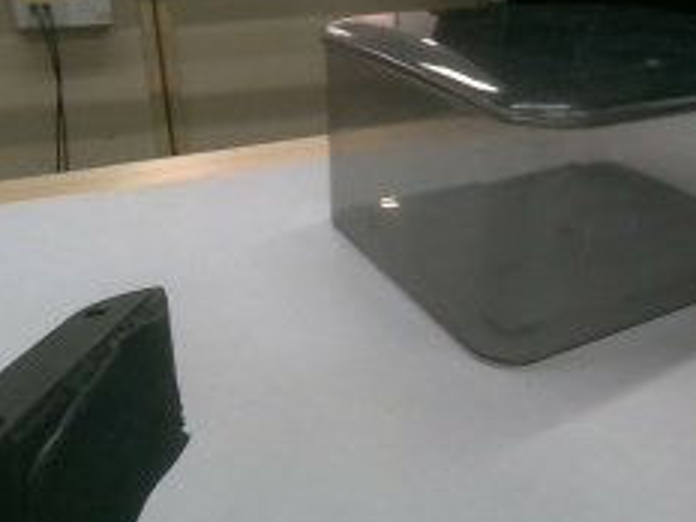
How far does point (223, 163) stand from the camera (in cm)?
50.5

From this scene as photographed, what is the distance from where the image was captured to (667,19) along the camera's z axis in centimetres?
35.0

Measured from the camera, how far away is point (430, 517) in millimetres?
191

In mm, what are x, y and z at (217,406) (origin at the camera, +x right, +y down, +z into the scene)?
(-46, 52, 234)

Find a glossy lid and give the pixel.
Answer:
[562,58]

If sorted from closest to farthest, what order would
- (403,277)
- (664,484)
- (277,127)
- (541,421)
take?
(664,484)
(541,421)
(403,277)
(277,127)

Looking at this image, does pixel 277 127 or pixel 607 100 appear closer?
pixel 607 100

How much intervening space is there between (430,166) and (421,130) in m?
0.014

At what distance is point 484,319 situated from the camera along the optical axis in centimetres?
24.7

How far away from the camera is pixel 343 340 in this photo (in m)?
0.267

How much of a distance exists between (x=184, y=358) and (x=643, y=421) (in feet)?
0.568

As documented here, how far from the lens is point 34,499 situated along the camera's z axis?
0.063 metres

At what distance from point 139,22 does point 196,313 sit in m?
1.268

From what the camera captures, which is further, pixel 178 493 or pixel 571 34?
pixel 571 34

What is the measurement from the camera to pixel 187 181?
1.327 ft

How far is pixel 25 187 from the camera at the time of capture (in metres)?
0.458

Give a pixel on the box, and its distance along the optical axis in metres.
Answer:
(577,214), 0.223 metres

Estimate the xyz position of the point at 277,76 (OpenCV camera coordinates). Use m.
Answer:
(-0.167, -0.444, 1.594)

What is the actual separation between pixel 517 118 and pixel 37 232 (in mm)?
260
